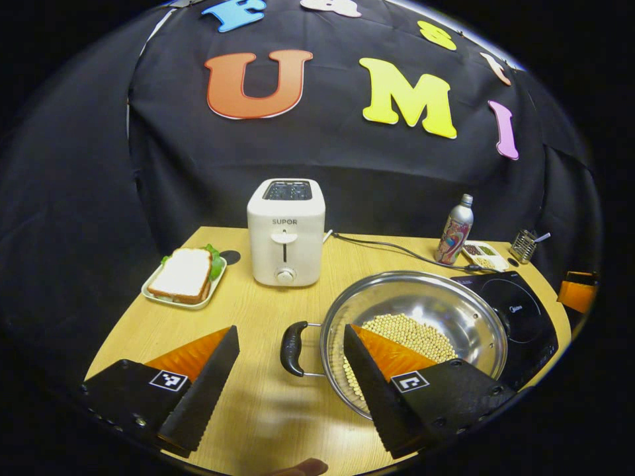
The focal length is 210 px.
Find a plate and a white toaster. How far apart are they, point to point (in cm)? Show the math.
Plate: pixel (150, 296), depth ≈ 28.0 cm
White toaster: pixel (286, 209), depth ≈ 28.6 cm
Difference across the image ≈ 27.7 cm
Depth difference = 28.6 - 28.0 = 0.6 cm
Total distance = √(difference across the image² + depth difference²) = √(27.7² + 0.6²) = 27.7 cm
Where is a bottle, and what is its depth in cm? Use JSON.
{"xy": [459, 223], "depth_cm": 36.2}
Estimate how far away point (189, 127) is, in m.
0.468
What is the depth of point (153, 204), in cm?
55.3
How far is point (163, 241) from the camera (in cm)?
62.2
